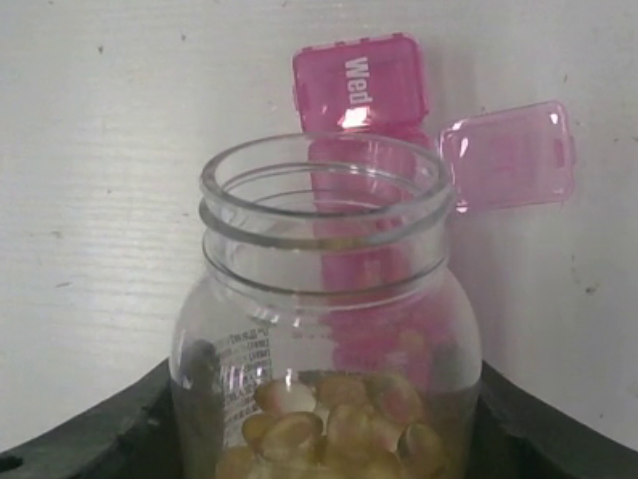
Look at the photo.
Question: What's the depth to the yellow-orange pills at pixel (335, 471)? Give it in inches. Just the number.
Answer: 3.5

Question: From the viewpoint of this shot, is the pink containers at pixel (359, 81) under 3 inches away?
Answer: Nope.

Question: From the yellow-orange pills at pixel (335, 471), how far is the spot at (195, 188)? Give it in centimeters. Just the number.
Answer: 14.8

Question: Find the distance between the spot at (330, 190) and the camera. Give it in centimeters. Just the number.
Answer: 10.9

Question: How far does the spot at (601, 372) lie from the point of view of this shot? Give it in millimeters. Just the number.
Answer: 213

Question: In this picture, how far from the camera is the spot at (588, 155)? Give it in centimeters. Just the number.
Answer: 21.1

